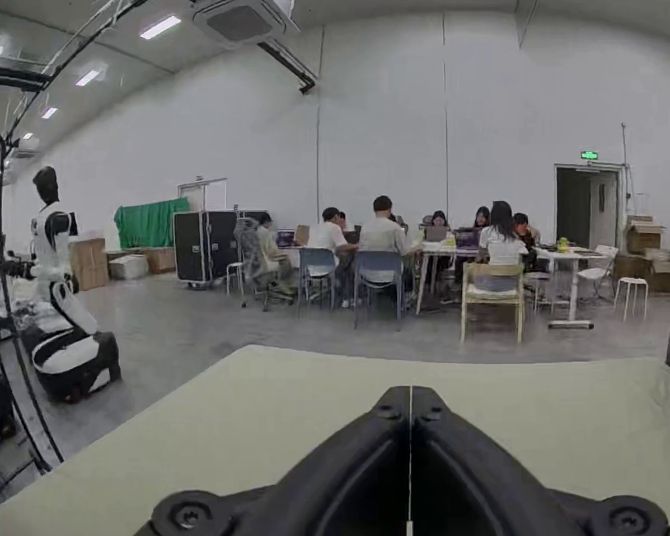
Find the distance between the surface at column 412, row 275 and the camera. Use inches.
147.4 inches.
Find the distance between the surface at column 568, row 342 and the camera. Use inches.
88.6 inches.
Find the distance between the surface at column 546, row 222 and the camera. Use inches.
193.6 inches.
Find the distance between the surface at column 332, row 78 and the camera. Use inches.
234.8 inches.
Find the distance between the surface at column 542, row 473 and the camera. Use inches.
22.0 inches.
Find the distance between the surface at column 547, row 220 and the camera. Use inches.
193.0 inches.
